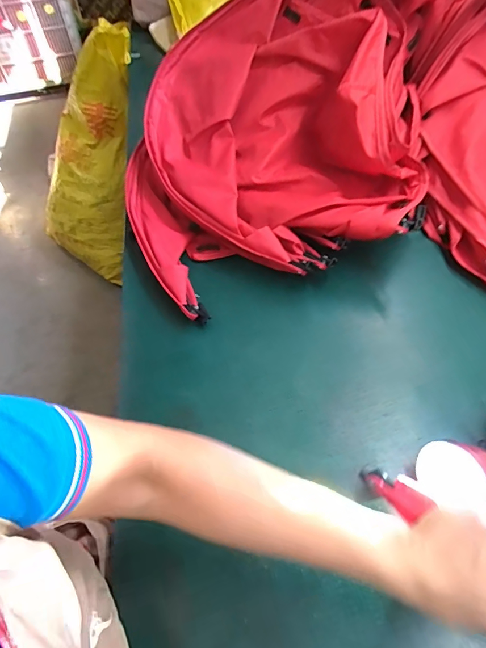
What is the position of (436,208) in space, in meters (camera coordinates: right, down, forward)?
(0.326, -0.195, 0.679)

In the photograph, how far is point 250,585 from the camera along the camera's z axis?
0.401m

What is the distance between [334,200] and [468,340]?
28.2 centimetres

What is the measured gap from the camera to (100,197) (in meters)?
1.466

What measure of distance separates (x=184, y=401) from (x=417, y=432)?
29.3 centimetres

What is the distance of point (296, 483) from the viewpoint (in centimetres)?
34.4

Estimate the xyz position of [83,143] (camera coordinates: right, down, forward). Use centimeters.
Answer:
(-56.0, -63.4, 141.4)

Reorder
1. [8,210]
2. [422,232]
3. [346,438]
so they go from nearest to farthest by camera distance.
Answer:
1. [346,438]
2. [422,232]
3. [8,210]

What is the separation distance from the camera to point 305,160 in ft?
2.312

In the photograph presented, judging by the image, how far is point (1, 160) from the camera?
2308 millimetres

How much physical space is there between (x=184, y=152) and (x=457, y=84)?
47.6cm

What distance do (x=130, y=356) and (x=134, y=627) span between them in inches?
12.36

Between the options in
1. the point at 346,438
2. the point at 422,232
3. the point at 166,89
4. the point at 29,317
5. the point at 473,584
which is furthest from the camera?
the point at 29,317

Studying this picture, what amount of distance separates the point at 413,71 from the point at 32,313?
5.021 ft

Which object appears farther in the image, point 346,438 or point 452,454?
point 346,438

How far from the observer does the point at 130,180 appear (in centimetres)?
75.0

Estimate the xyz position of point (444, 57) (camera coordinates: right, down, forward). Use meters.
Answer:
(0.341, -0.453, 0.681)

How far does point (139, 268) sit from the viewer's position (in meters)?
0.669

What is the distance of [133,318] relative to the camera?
2.044 feet

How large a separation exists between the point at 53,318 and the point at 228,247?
3.858 feet

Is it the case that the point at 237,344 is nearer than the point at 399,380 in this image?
No

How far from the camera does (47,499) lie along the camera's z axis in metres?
0.251

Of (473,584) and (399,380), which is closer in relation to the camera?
(473,584)
